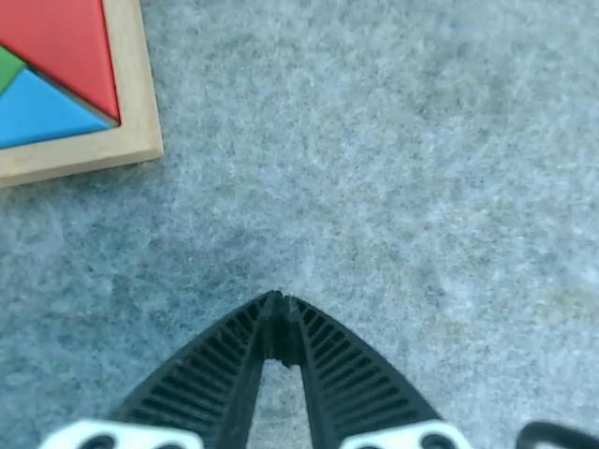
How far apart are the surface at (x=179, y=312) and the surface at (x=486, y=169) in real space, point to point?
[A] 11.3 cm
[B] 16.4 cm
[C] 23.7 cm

[A] 11.3 cm

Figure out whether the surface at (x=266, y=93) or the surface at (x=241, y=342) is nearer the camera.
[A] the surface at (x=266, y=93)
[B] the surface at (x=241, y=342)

[B] the surface at (x=241, y=342)

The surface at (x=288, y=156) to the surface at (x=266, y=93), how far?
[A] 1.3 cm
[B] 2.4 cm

[B] 2.4 cm

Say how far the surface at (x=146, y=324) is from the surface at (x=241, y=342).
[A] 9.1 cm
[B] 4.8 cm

[B] 4.8 cm

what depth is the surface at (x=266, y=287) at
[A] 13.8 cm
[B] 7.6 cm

[A] 13.8 cm

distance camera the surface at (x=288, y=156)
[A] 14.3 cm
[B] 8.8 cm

[A] 14.3 cm

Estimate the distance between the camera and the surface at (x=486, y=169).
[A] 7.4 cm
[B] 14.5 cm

[B] 14.5 cm

